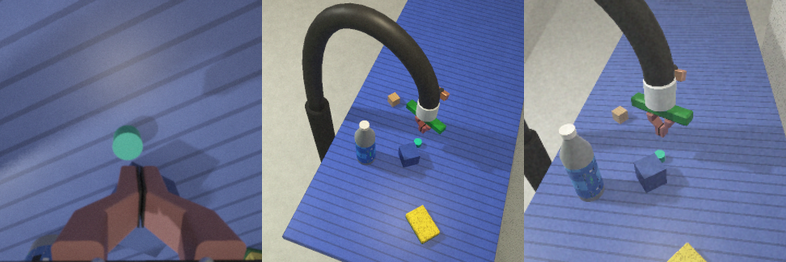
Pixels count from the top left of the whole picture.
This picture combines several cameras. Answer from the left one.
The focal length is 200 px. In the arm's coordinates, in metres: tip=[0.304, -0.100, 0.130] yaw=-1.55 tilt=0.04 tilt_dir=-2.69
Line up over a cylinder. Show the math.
Cylinder: pixel (127, 143)
Going straight down, the gripper lands at: (132, 137)
Offset right in the picture: about -0.005 m
Offset up in the picture: about -0.005 m
Picture right, in the arm's axes = (cos(yaw), sin(yaw)) = (cos(-1.55), sin(-1.55)) = (0.021, -1.000)
Picture up, in the arm's axes = (-sin(yaw), cos(yaw)) = (1.000, 0.021)
Move = offset right * picture right + offset up * picture up = -0.005 * (0.021, -1.000) + (-0.005) * (1.000, 0.021) = (-0.005, 0.005) m
Target = tip + move = (0.304, -0.100) + (-0.005, 0.005) = (0.299, -0.095) m
Distance to move = sqrt((-0.005)^2 + 0.005^2) = 0.007 m
Lined up before moving (within 0.02 m)? 0.007 < 0.02, so yes
